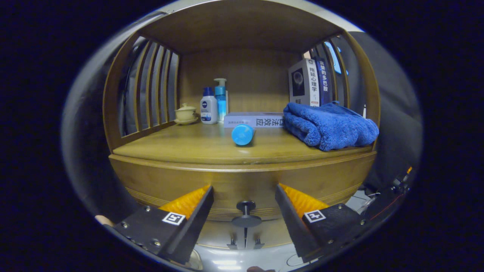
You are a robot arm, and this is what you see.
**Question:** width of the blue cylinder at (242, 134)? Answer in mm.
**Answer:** Roughly 32 mm

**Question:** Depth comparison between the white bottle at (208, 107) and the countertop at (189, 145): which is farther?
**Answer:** The white bottle

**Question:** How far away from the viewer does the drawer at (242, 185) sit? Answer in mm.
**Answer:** Roughly 140 mm

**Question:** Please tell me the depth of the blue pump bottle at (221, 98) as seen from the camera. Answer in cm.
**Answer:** Roughly 38.5 cm

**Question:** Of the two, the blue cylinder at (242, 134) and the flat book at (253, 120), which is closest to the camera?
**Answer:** The blue cylinder

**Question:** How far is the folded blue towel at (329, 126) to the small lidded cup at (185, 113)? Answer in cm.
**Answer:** Roughly 40.1 cm

